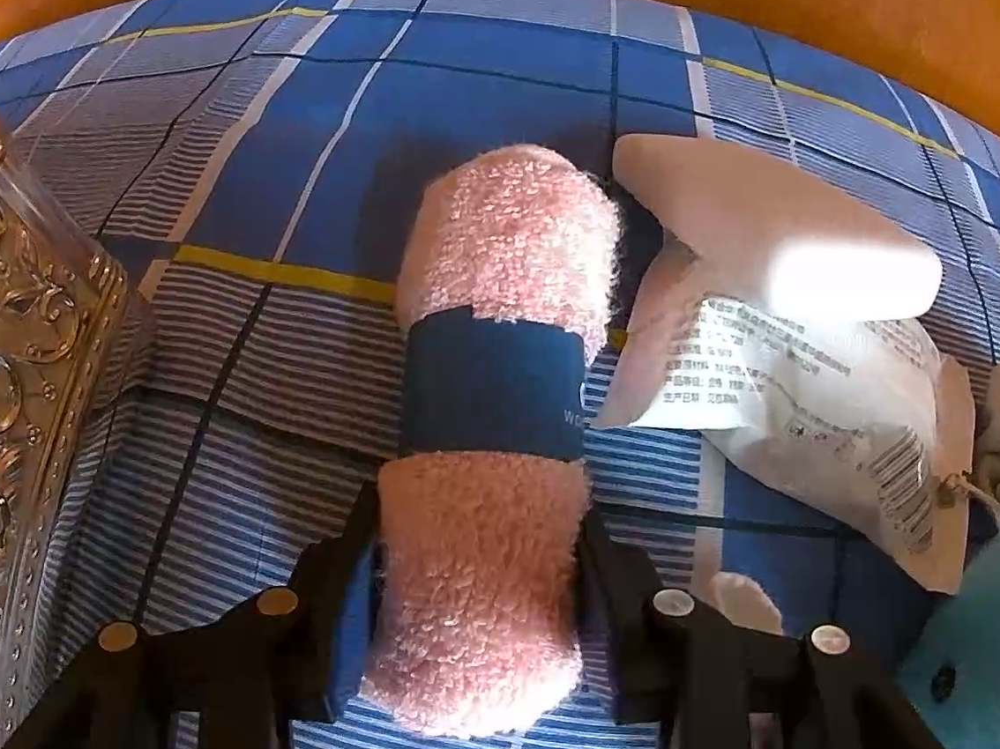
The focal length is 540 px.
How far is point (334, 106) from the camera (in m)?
0.188
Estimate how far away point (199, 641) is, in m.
0.067
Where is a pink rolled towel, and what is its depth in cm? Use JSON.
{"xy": [495, 428], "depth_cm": 10.5}
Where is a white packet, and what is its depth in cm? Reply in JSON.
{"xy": [777, 340], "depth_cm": 10.8}
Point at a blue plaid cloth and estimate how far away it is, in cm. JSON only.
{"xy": [327, 164], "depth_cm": 17.3}
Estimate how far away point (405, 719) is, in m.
0.084
